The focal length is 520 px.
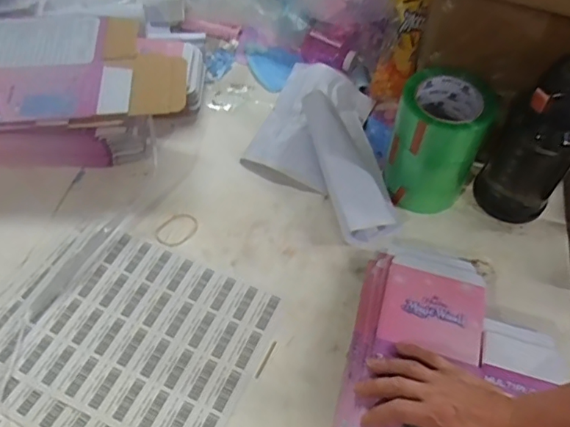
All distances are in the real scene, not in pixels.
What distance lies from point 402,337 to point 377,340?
0.027m

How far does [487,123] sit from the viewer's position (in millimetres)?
603

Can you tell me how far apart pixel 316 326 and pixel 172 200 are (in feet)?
0.849

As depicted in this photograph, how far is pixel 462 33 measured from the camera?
61.9cm

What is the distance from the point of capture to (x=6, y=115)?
0.668 m

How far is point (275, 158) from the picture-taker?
73.6 centimetres

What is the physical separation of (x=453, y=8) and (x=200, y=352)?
48.7 centimetres

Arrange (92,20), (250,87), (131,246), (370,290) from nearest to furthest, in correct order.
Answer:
(370,290) → (131,246) → (92,20) → (250,87)

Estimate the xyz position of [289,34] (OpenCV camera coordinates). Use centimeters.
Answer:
(0.7, -30.7, 90.0)

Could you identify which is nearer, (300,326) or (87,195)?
(300,326)

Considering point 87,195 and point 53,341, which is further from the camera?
point 87,195

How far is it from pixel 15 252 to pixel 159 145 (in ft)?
0.777

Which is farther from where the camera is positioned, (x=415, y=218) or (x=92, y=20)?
(x=92, y=20)

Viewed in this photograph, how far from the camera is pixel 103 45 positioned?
0.732 meters

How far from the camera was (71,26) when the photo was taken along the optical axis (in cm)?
76.8

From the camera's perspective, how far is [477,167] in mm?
748

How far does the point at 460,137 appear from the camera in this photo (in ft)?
1.965

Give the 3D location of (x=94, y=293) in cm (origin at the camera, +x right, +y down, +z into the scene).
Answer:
(-22.6, 9.5, 63.5)

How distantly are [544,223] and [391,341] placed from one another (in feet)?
1.032

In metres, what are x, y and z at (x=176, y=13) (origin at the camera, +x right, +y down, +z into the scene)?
(-0.185, -0.343, 0.906)

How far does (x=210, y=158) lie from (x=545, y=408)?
526 mm

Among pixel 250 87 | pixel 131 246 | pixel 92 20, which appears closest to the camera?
pixel 131 246

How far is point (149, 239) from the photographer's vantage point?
67.7 centimetres
